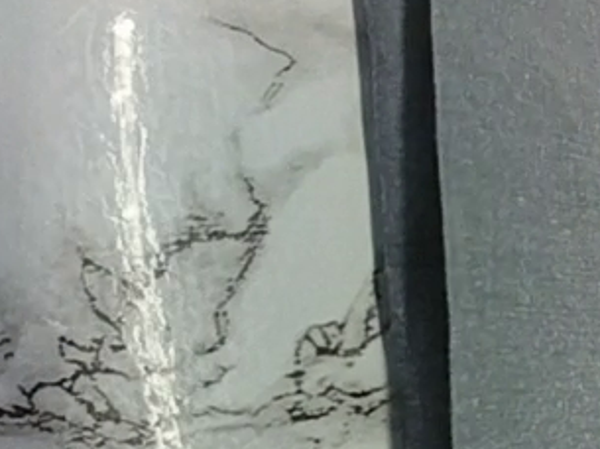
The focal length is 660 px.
The estimated depth of the point at (x=351, y=347) from the camera is 10.7 cm.
The estimated depth of the point at (x=347, y=292) from the camera is 10.9 cm.
The estimated depth of the point at (x=599, y=418) from the camera is 12.1 cm.
The estimated depth of the point at (x=563, y=182) from the camera is 12.7 cm.
The estimated depth of the point at (x=557, y=412) from the camera is 11.7 cm.
The estimated depth of the point at (x=396, y=111) from the camera is 11.7 cm.
The z-distance from the camera to the point at (x=514, y=300) is 11.8 cm.
The 3D distance between the point at (x=514, y=300) and the point at (x=557, y=412) comes to 2.4 cm.
